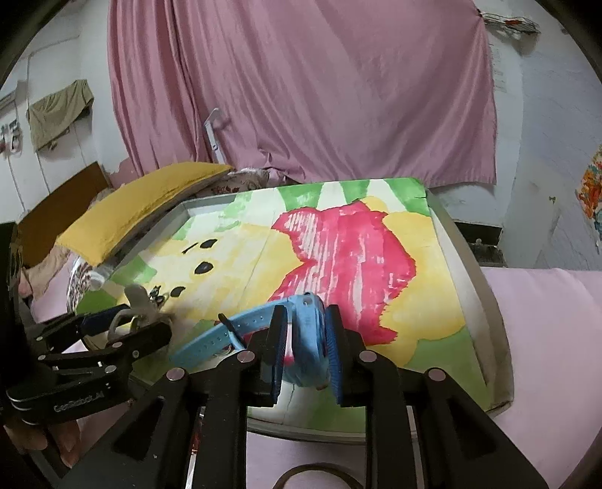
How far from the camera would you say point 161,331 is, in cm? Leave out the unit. 13.6
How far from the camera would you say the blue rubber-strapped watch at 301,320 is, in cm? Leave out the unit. 11.5
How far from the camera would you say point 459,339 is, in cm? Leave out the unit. 12.5
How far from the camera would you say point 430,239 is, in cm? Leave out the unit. 20.7
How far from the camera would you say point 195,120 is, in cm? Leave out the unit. 109.9
